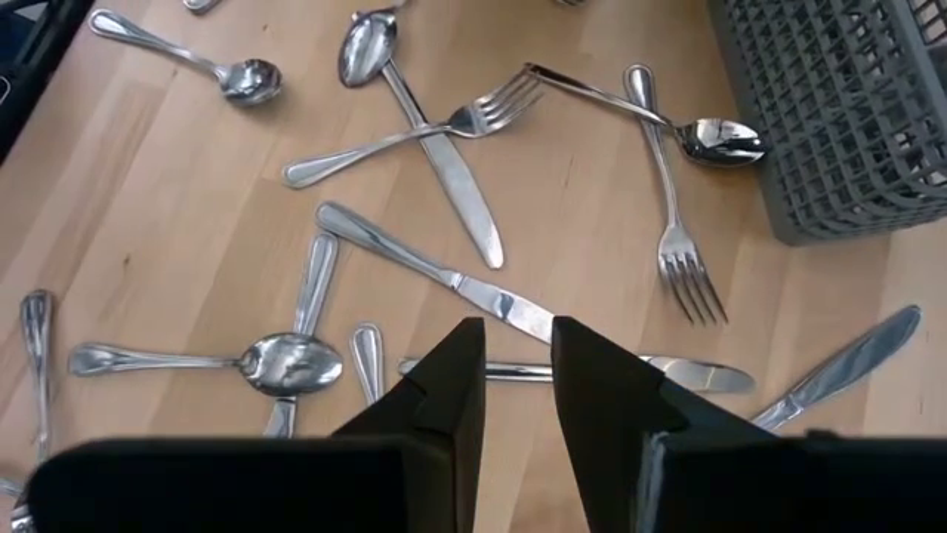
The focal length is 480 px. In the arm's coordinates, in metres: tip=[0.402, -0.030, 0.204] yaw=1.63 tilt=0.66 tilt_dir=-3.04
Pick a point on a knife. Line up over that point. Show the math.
Knife: pixel (850, 364)
Going straight down, the gripper lands at: (496, 390)
Gap right in the picture ≈ 0.221 m
Gap up in the picture ≈ 0.015 m
Picture right, in the arm's axes = (cos(yaw), sin(yaw)) = (cos(1.63), sin(1.63)) = (-0.059, 0.998)
Picture up, in the arm's axes = (-sin(yaw), cos(yaw)) = (-0.998, -0.059)
Move = gap right * picture right + gap up * picture up = 0.221 * (-0.059, 0.998) + 0.015 * (-0.998, -0.059) = (-0.028, 0.220) m
Target = tip + move = (0.402, -0.030) + (-0.028, 0.220) = (0.374, 0.190) m
Length of the move = sqrt((-0.028)^2 + 0.220^2) = 0.222 m
Lined up before moving (within 0.02 m)? 0.222 >= 0.02, so no
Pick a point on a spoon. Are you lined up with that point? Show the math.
Spoon: pixel (252, 79)
Going straight down, the gripper lands at: (496, 390)
Gap right in the picture ≈ -0.172 m
Gap up in the picture ≈ 0.211 m
Picture right, in the arm's axes = (cos(yaw), sin(yaw)) = (cos(1.63), sin(1.63)) = (-0.059, 0.998)
Picture up, in the arm's axes = (-sin(yaw), cos(yaw)) = (-0.998, -0.059)
Move = gap right * picture right + gap up * picture up = -0.172 * (-0.059, 0.998) + 0.211 * (-0.998, -0.059) = (-0.200, -0.184) m
Target = tip + move = (0.402, -0.030) + (-0.200, -0.184) = (0.202, -0.214) m
Length of the move = sqrt((-0.200)^2 + (-0.184)^2) = 0.272 m
Lined up (within 0.02 m)? 0.272 >= 0.02, so no
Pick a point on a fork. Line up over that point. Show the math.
Fork: pixel (497, 108)
Going straight down, the gripper lands at: (496, 390)
Gap right in the picture ≈ 0.003 m
Gap up in the picture ≈ 0.195 m
Picture right, in the arm's axes = (cos(yaw), sin(yaw)) = (cos(1.63), sin(1.63)) = (-0.059, 0.998)
Picture up, in the arm's axes = (-sin(yaw), cos(yaw)) = (-0.998, -0.059)
Move = gap right * picture right + gap up * picture up = 0.003 * (-0.059, 0.998) + 0.195 * (-0.998, -0.059) = (-0.195, -0.009) m
Target = tip + move = (0.402, -0.030) + (-0.195, -0.009) = (0.207, -0.039) m
Length of the move = sqrt((-0.195)^2 + (-0.009)^2) = 0.195 m
Lined up before moving (within 0.02 m)? 0.195 >= 0.02, so no
